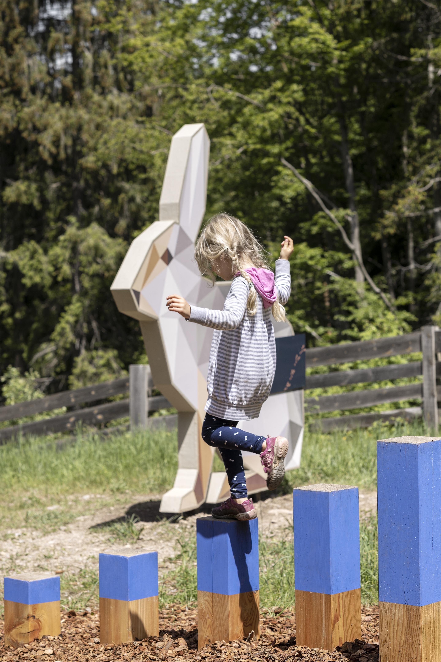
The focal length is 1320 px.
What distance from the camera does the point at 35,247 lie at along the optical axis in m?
33.6

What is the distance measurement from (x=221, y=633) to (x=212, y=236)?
1613 millimetres

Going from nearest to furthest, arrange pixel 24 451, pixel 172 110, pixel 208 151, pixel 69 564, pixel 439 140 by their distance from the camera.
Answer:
pixel 69 564, pixel 208 151, pixel 24 451, pixel 439 140, pixel 172 110

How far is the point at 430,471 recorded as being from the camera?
418 cm

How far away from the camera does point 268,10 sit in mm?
26453

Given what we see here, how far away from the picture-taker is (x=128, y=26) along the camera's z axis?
31781 millimetres

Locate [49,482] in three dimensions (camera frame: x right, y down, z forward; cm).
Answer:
(-175, 155, 1352)

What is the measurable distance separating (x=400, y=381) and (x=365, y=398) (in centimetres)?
409

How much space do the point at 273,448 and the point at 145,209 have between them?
28.0 metres

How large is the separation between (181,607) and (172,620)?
15.3 inches

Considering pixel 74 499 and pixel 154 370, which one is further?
pixel 74 499

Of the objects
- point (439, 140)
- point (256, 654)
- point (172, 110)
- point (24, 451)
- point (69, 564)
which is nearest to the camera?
point (256, 654)

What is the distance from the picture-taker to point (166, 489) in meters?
12.7

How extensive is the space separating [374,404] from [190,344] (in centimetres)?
768

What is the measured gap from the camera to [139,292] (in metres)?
9.01

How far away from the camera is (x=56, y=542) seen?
998cm

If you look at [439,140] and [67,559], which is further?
[439,140]

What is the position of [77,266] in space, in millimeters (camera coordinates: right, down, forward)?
(-3497, -1570, 32250)

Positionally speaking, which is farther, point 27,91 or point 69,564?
point 27,91

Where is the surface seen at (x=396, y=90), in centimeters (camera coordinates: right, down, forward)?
(380, -517, 2845)

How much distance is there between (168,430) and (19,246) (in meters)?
19.1

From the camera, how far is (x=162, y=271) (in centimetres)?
960

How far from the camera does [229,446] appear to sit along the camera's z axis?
214 inches
